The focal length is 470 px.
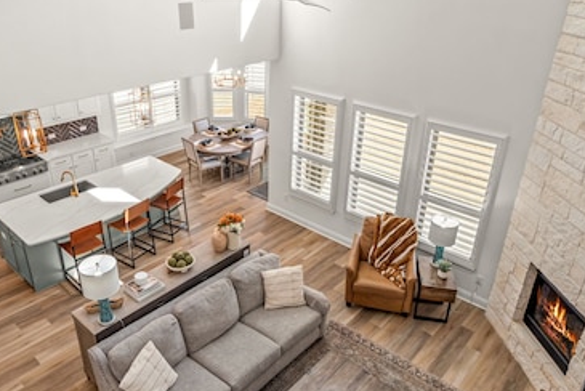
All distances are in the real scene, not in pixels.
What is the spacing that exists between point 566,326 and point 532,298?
0.61 m

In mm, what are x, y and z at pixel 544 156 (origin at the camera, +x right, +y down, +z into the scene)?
(2727, -437, 5246)

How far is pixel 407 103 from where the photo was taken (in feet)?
21.4

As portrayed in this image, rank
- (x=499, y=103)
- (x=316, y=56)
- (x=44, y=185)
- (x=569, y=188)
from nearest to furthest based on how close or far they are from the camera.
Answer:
1. (x=569, y=188)
2. (x=499, y=103)
3. (x=316, y=56)
4. (x=44, y=185)

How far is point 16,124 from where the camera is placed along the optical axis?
8.67 m

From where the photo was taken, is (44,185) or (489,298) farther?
(44,185)

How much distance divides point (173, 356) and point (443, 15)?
16.6 ft

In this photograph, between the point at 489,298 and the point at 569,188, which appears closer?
the point at 569,188

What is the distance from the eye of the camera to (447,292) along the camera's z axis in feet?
20.2

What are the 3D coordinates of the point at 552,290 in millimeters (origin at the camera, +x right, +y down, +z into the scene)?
(2828, 1034, 5333)

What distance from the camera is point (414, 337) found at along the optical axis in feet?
20.1

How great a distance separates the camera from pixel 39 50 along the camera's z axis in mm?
4754

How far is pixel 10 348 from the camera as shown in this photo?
5.77 m

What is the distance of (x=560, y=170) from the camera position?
4975mm

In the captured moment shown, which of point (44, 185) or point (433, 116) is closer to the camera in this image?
point (433, 116)

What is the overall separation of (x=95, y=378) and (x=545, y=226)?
5.10 metres

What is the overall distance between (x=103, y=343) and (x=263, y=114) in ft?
27.9

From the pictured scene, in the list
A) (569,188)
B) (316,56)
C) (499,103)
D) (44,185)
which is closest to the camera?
(569,188)

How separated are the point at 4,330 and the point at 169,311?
2.66 m

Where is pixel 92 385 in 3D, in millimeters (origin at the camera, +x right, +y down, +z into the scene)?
(-2281, 2145, 5304)

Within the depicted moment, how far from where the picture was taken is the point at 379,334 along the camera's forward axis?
6.16 metres

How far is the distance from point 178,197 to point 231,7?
10.9 feet

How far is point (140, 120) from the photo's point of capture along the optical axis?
11188 mm
